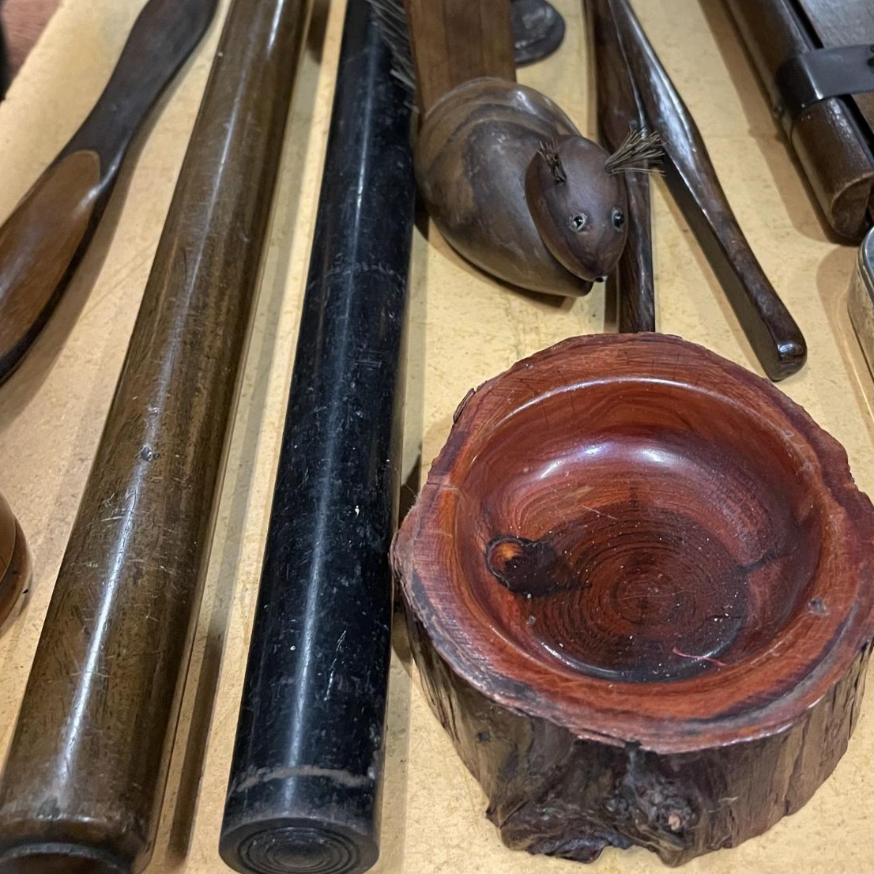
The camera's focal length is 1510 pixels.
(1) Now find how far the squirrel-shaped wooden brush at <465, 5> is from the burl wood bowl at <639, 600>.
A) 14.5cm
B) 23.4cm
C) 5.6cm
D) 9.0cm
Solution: B
